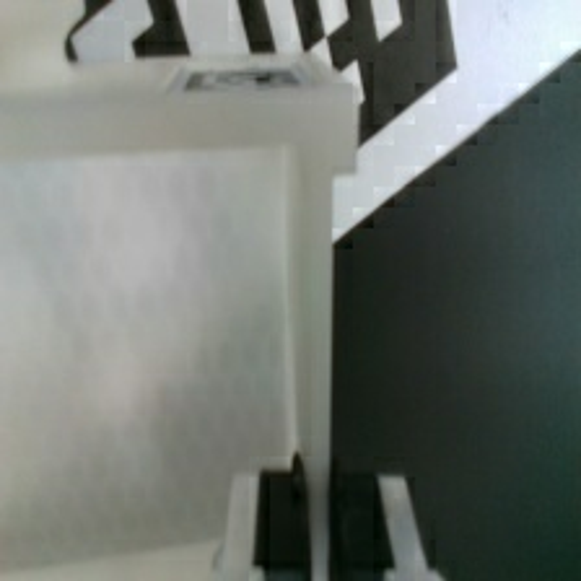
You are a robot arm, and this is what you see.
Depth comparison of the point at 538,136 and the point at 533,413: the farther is the point at 533,413.
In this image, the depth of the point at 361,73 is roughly 0.102 meters.
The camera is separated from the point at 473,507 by 0.142 meters.
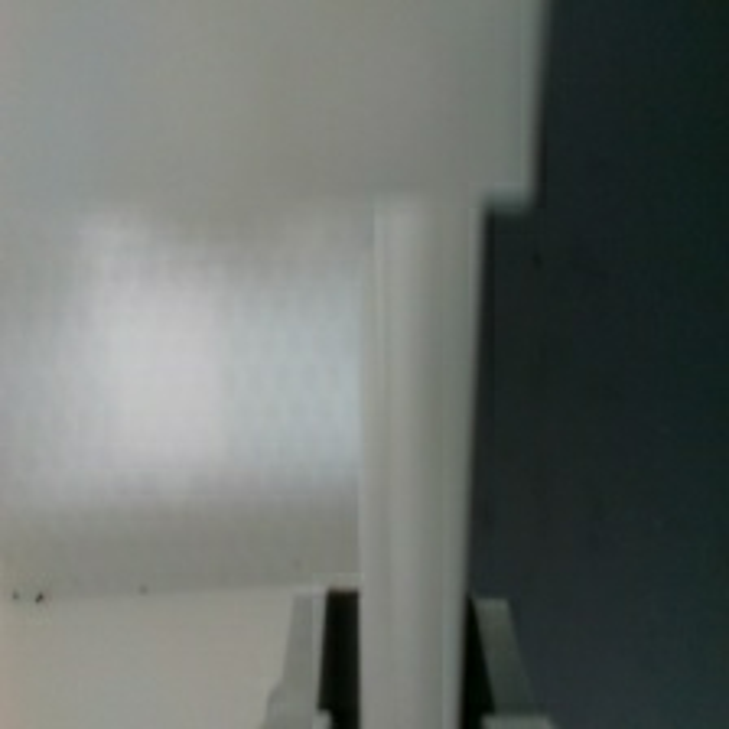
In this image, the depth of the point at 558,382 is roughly 0.292 meters.
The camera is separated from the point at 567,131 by 0.288 meters.
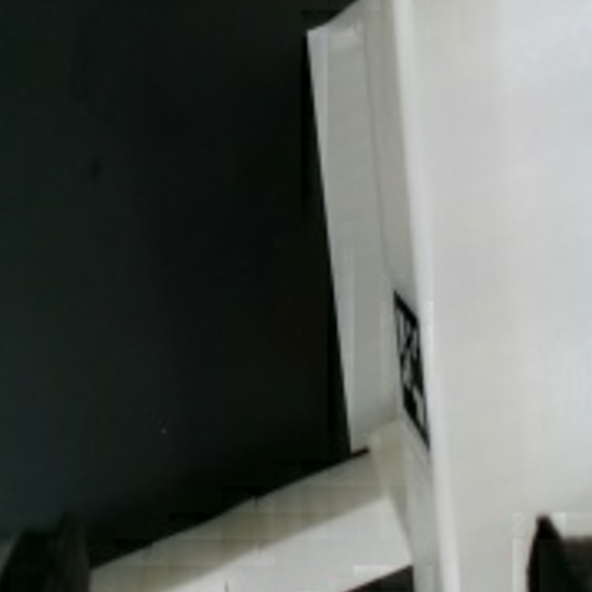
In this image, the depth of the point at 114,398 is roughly 0.231 meters.
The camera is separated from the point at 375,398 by 0.247 meters.
